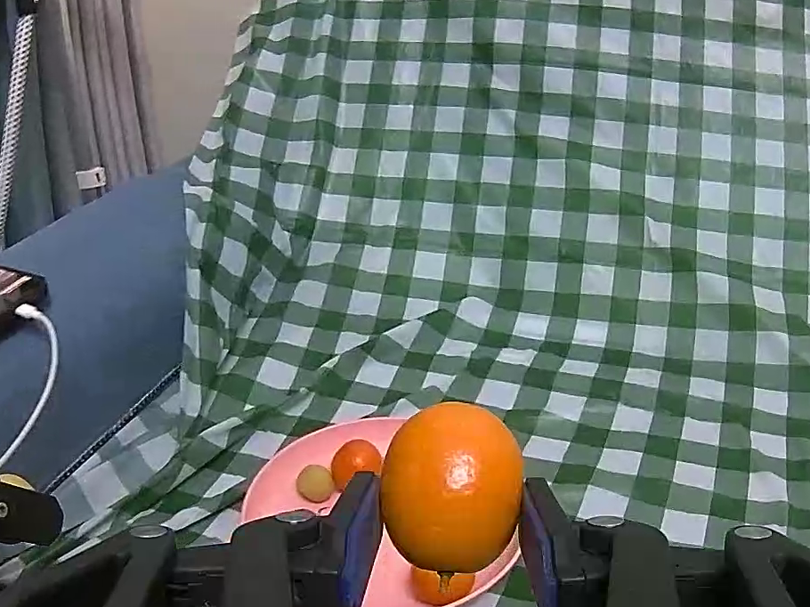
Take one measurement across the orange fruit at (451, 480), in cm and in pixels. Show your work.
Real size: about 3.7 cm
Endpoints: (451, 402), (451, 571)
Size in the image = 571 - 402 = 169 px
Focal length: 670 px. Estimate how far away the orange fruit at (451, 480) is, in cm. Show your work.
Depth = focal length * real size / size in the image = 670 * 3.7 / 169 = 14.7 cm
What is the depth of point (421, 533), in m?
0.134
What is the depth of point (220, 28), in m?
1.030
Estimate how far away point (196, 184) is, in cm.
64.3
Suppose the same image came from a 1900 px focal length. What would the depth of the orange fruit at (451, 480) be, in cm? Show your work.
Depth = focal length * real size / size in the image = 1900 * 3.7 / 169 = 41.6 cm
